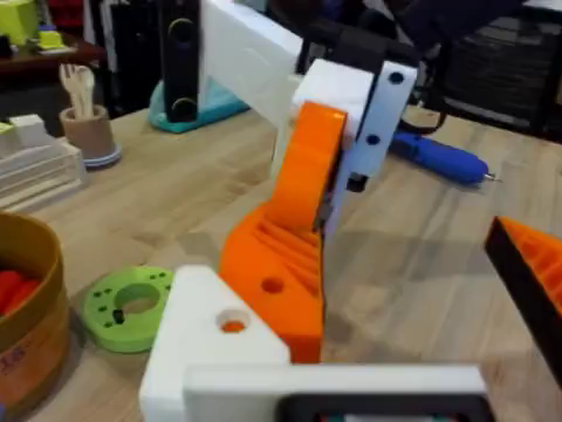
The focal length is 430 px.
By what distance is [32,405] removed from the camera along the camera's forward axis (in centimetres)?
29.3

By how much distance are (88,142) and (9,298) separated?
312 mm

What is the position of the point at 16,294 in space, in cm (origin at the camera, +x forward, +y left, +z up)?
(31.1, 19.1, -6.1)

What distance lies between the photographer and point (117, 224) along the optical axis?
48.8 cm

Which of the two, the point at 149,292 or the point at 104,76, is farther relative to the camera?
the point at 104,76

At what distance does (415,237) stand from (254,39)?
334mm

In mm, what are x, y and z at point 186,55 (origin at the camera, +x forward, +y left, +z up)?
(310, 68, 112)

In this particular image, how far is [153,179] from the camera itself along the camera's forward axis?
1.897 ft

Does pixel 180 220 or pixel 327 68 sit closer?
pixel 327 68

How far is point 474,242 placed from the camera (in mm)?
519

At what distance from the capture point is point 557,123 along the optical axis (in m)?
1.663

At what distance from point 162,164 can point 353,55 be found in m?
0.442

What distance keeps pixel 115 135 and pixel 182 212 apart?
0.253 meters

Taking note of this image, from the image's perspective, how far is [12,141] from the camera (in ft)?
1.622

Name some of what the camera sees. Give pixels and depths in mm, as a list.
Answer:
- holder (123, 332): 339 mm

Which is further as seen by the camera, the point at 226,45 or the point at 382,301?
the point at 382,301

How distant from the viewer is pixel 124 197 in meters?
0.536

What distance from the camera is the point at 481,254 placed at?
1.630 feet
